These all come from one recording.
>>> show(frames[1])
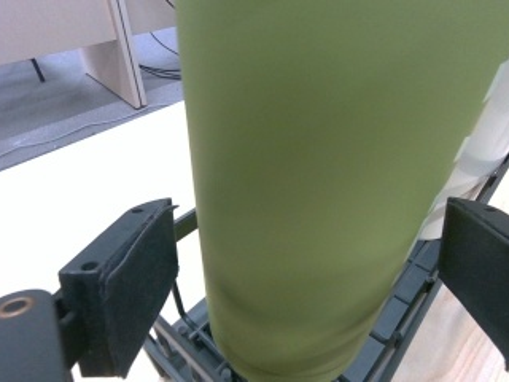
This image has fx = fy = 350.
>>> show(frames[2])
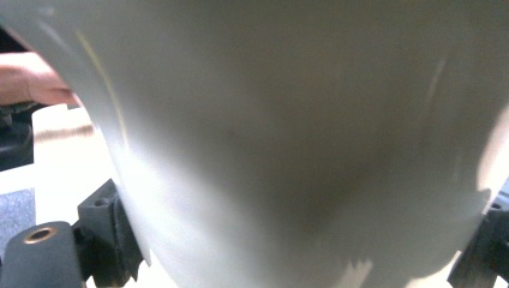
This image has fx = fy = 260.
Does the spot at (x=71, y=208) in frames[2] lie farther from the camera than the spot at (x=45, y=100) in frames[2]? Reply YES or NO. NO.
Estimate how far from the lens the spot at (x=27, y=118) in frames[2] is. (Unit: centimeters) 34.5 centimeters.
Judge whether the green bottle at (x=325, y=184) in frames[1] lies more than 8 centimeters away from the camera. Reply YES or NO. NO.
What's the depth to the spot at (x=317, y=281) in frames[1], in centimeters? 6.9 centimeters.
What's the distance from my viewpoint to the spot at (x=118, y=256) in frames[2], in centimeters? 6.8 centimeters.
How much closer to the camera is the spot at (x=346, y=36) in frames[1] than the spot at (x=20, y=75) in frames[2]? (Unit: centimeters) 23.0 centimeters.
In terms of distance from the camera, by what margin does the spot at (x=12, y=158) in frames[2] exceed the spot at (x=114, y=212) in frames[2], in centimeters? 22.3 centimeters.
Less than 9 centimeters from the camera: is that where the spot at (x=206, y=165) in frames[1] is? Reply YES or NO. YES.
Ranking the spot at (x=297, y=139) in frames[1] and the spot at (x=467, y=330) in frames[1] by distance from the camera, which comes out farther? The spot at (x=467, y=330) in frames[1].
